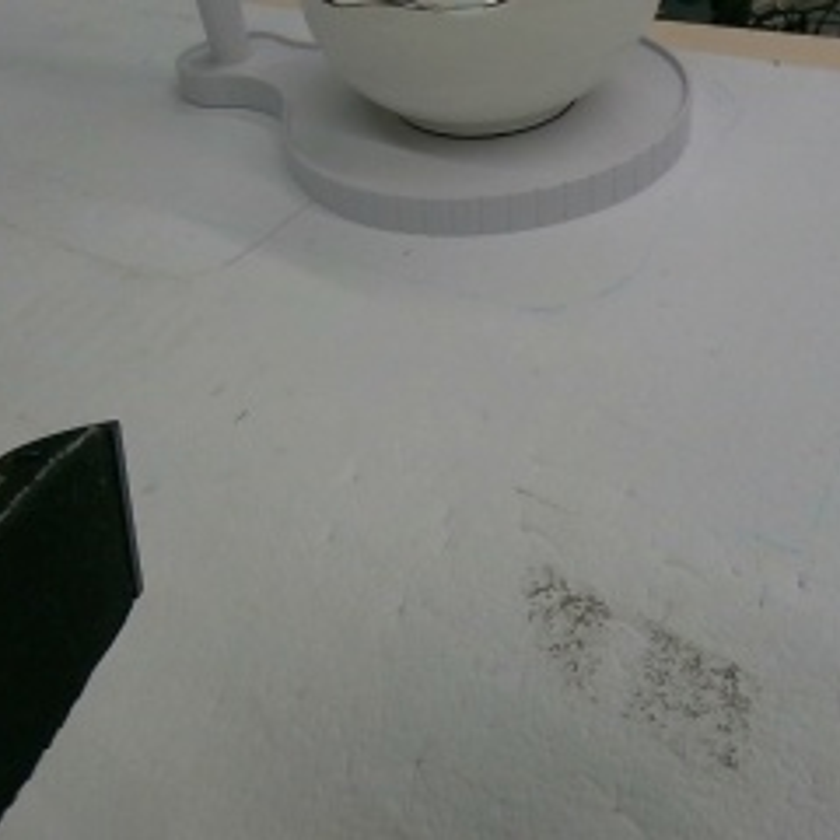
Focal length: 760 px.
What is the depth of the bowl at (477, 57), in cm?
26.7
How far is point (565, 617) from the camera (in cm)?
16.3
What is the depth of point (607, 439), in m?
0.197
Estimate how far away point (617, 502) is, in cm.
18.2
